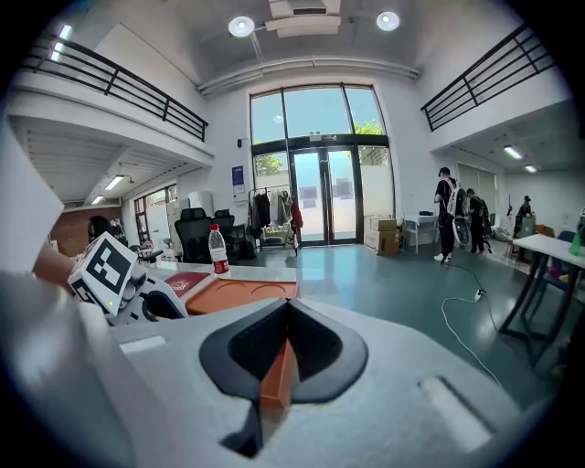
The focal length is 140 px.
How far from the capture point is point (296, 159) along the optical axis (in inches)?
122.24

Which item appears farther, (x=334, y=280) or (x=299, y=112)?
(x=299, y=112)

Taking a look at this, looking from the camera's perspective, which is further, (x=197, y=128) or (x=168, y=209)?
(x=168, y=209)

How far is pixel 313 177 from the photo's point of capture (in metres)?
3.124

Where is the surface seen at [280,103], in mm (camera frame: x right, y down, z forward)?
(-280, -3385, 2880)

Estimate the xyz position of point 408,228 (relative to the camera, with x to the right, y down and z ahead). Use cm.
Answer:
(258.0, -7.0, 249.7)

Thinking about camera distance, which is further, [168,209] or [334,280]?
[168,209]

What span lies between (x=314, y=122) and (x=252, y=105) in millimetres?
1815

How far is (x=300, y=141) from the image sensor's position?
9.728ft

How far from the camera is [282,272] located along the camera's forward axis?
57.9cm

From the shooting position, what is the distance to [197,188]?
10.530ft

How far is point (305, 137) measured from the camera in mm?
2936

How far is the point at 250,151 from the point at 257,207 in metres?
1.526

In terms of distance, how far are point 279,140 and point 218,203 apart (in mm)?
2166

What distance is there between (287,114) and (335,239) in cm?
343.4

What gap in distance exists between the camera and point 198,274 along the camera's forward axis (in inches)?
17.88

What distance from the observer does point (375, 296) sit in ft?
4.273
